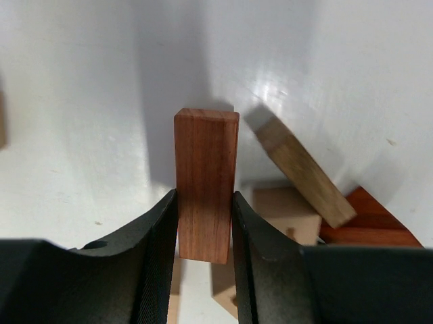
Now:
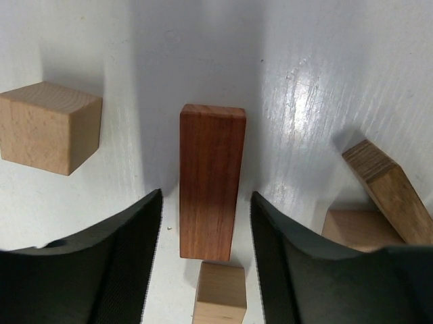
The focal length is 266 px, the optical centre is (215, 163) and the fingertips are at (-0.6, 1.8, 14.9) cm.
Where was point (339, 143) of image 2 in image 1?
[251, 122]
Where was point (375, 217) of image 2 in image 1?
[291, 192]
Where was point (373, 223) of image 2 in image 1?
[291, 197]
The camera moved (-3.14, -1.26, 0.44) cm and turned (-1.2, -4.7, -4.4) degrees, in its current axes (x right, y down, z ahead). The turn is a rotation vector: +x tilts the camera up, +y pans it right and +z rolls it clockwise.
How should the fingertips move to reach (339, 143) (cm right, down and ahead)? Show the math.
In image 1: (251, 122)
Lens distortion: small
Without the rotation = (251, 122) rotated by (1.2, 4.7, 4.4) degrees = (277, 119)
Shift in x = 277 - 339 = -62 px
Pixels from centre = 277 - 215 = 62 px
Depth = (focal length * move right - pixels from centre * move ahead) / shift = (266 * (-3.14) - 62 * 0.44) / (-62) = (-835.24 - 27.28) / (-62) = -862.52 / (-62) = 13.9 cm
Right of the camera = (x - centre x) * depth / focal length = (339 - 215) * 13.9 / 266 = 6.5 cm
Down from the camera = (y - centre y) * depth / focal length = (143 - 163) * 13.9 / 266 = -1.0 cm
Offset = (right, down, depth) - fingertips = (6.5, -1.0, 13.9) - (-0.6, 1.8, 14.9) = (7.1, -2.8, -1.0) cm
Between the fingers? no
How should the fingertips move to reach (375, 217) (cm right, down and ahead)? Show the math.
In image 1: (291, 192)
Lens distortion: small
Without the rotation = (291, 192) rotated by (1.2, 4.7, 4.4) degrees = (313, 194)
Shift in x = 313 - 375 = -62 px
Pixels from centre = 313 - 215 = 98 px
Depth = (focal length * move right - pixels from centre * move ahead) / shift = (266 * (-3.14) - 98 * 0.44) / (-62) = (-835.24 - 43.12) / (-62) = -878.36 / (-62) = 14.2 cm
Right of the camera = (x - centre x) * depth / focal length = (375 - 215) * 14.2 / 266 = 8.5 cm
Down from the camera = (y - centre y) * depth / focal length = (217 - 163) * 14.2 / 266 = 2.9 cm
Offset = (right, down, depth) - fingertips = (8.5, 2.9, 14.2) - (-0.6, 1.8, 14.9) = (9.1, 1.1, -0.7) cm
Between the fingers? no
